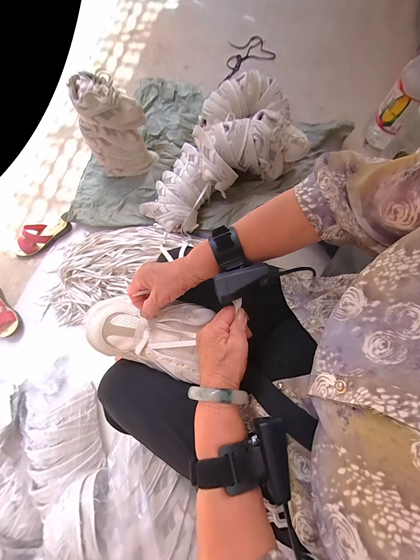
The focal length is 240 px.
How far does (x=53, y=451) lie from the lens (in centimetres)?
60.2

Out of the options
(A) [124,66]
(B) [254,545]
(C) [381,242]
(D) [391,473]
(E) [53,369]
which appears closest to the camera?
(D) [391,473]

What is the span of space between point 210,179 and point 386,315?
0.715 m

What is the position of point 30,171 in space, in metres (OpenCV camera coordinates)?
(-0.809, -0.491, 1.102)

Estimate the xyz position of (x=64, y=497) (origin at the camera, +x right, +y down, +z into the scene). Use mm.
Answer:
(-317, 476, 534)

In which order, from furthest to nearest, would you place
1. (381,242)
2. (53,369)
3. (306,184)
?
(53,369) → (306,184) → (381,242)

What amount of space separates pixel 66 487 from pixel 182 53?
1.819 meters

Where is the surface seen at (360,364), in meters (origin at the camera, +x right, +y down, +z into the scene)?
(0.119, 0.067, 0.193)

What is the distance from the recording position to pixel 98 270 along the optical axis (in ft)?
2.704

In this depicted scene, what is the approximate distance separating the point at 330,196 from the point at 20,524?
941 millimetres

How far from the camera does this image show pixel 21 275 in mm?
936

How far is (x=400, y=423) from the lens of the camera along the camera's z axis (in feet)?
0.515

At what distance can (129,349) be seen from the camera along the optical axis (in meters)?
0.375

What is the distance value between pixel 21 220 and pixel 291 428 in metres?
1.231

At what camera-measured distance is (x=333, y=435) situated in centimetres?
18.7

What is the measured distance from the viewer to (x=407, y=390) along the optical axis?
0.165m

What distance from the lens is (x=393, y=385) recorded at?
171 mm

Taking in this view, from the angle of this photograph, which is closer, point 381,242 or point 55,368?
point 381,242

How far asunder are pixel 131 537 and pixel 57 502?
0.178 m

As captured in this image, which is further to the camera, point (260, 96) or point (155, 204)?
point (260, 96)

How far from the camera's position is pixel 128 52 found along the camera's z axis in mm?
1357

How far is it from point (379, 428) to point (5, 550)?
85.6cm

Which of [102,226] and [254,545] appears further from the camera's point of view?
[102,226]
